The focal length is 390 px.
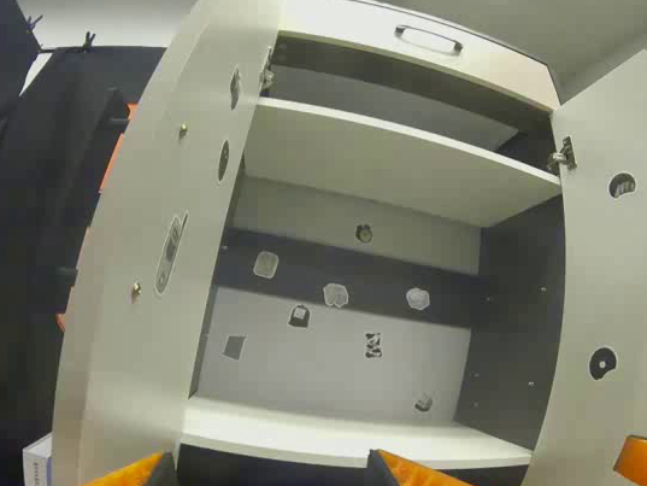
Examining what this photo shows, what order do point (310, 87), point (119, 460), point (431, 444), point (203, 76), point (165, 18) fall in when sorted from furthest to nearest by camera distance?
point (165, 18), point (310, 87), point (431, 444), point (203, 76), point (119, 460)

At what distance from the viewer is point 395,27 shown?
51.9 cm

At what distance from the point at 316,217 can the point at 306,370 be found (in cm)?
31.1

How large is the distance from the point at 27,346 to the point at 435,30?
1144 millimetres

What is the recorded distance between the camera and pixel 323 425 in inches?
20.15

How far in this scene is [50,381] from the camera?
0.70 m

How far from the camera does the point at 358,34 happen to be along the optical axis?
49.9 cm

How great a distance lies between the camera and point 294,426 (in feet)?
1.57

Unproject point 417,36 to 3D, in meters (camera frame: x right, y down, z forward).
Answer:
(0.159, -0.372, 0.519)

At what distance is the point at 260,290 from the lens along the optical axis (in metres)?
0.65

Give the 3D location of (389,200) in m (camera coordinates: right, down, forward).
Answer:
(0.125, -0.091, 0.713)

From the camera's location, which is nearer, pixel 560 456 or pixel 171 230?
pixel 171 230

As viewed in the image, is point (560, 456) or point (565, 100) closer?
point (560, 456)

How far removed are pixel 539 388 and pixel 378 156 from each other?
44.8cm

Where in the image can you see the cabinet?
[398,159]

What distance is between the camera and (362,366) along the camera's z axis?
25.84 inches

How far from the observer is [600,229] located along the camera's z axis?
407 mm

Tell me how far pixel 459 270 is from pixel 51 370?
0.96m
